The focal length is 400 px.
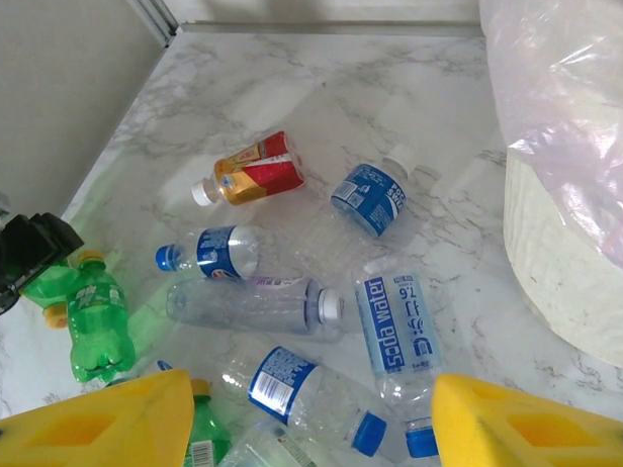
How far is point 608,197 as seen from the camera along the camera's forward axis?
118 mm

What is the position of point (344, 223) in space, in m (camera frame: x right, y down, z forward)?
(0.036, -0.010, 0.436)

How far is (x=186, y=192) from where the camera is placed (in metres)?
0.535

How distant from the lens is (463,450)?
0.075 meters

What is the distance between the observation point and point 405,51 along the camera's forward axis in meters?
0.517

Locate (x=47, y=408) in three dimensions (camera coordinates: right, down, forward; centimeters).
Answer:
(-4.8, 3.2, 7.0)

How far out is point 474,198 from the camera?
1.322 feet

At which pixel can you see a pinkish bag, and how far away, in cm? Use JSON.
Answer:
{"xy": [563, 95], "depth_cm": 10.5}

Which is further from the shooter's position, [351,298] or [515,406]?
[351,298]

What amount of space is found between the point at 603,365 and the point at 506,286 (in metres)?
0.092

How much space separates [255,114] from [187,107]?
4.98 inches

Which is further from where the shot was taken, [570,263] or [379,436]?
[379,436]

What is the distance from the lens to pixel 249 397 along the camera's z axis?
1.117ft

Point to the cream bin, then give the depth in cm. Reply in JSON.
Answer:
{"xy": [563, 257], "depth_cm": 21.3}

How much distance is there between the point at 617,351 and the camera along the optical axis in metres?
0.267

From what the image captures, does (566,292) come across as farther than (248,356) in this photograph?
No

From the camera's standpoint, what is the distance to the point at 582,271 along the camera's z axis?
20.4 cm

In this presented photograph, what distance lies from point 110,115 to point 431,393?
69.6cm

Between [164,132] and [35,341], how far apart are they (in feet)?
1.102
